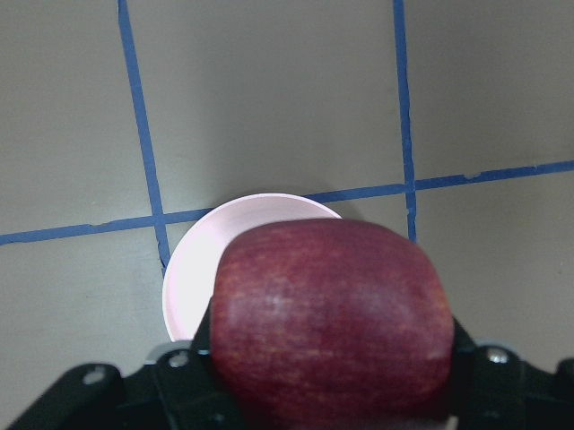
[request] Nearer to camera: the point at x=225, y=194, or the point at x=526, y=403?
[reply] the point at x=526, y=403
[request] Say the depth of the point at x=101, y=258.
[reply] 395mm
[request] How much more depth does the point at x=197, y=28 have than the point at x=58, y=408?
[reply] 280mm
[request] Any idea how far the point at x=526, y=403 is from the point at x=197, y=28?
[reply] 370mm
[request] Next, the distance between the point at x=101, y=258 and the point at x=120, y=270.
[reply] 20mm
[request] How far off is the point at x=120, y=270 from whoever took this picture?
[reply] 398mm
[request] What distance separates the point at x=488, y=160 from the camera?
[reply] 409mm
